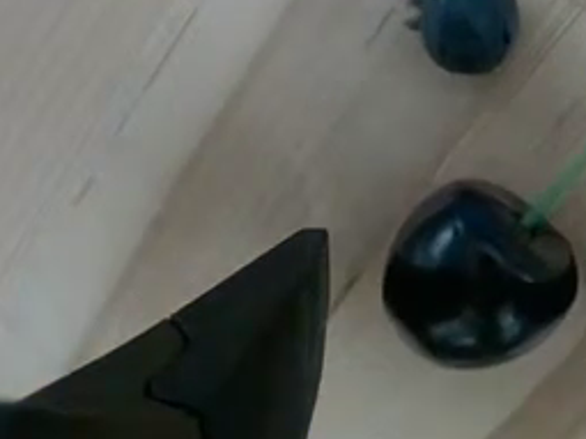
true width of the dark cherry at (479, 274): 25 mm.
